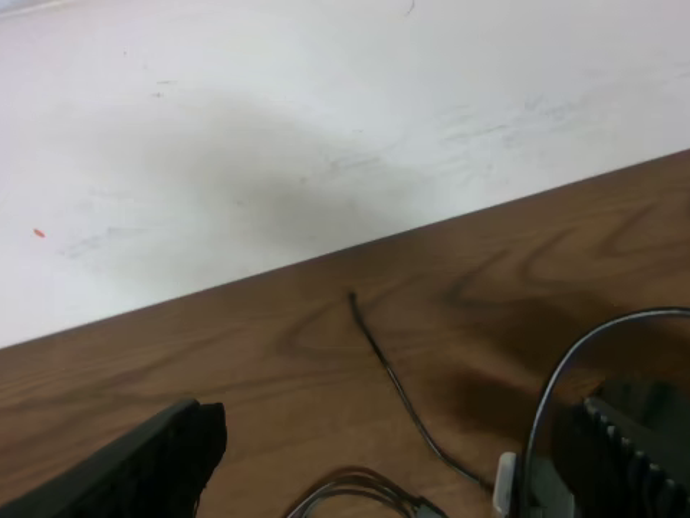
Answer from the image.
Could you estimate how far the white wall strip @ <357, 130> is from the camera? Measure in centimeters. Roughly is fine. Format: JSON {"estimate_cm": 44}
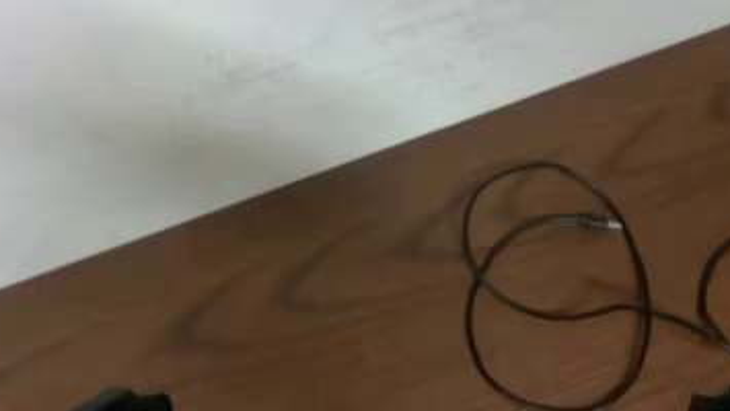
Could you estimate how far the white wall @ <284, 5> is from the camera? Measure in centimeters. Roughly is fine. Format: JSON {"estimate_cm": 45}
